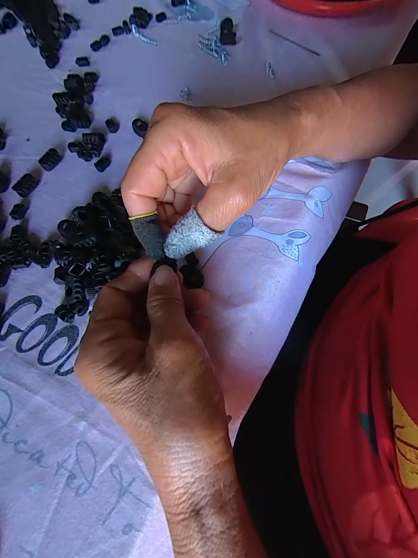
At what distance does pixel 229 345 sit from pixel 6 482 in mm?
168

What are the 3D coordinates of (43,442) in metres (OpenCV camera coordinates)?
(-0.112, 0.110, 0.160)

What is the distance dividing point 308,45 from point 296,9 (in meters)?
0.065

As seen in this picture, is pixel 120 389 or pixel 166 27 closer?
pixel 120 389

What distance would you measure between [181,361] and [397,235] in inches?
11.81

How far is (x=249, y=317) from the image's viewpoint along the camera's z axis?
0.192 m

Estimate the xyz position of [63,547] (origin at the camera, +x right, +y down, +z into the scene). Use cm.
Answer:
(-8.7, 15.9, 14.1)

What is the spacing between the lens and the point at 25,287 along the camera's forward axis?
0.200m

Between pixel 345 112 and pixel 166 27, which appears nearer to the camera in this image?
pixel 345 112

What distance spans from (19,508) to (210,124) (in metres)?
0.256

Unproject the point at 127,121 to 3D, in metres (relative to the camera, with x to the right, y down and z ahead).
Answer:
(-0.093, -0.178, 0.268)

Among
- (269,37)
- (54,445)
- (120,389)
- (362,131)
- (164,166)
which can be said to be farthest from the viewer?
(269,37)

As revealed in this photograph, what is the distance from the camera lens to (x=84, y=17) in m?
0.344

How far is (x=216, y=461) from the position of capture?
4.08 inches

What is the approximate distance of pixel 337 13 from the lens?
0.331 metres

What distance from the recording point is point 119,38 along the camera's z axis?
327 mm

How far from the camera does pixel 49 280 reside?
20.2 centimetres

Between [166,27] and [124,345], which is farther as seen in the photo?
[166,27]

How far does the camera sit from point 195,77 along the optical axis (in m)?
0.302

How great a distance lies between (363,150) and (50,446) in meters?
0.349

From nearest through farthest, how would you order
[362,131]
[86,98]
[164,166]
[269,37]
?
[164,166] → [362,131] → [86,98] → [269,37]

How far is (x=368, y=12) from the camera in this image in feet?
1.091

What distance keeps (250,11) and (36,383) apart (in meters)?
0.532
